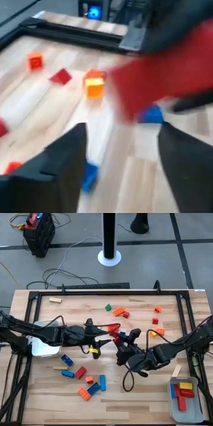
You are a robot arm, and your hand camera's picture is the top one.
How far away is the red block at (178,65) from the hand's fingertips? From the end effector fingertips to the red block at (178,65) it is 4.5 centimetres.
